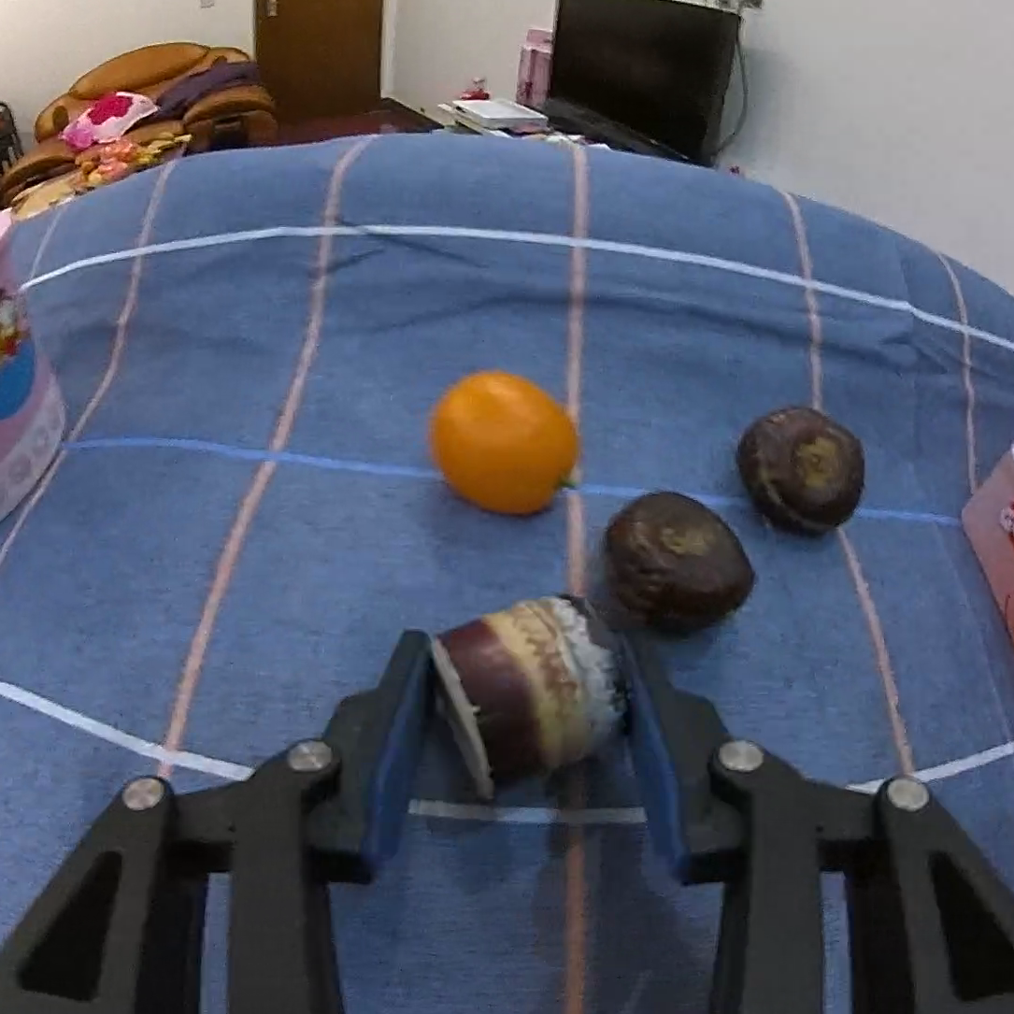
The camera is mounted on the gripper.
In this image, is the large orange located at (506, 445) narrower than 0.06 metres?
Yes

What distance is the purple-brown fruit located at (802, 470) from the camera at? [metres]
Around 0.154 metres

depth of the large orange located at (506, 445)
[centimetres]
Around 14.1 centimetres

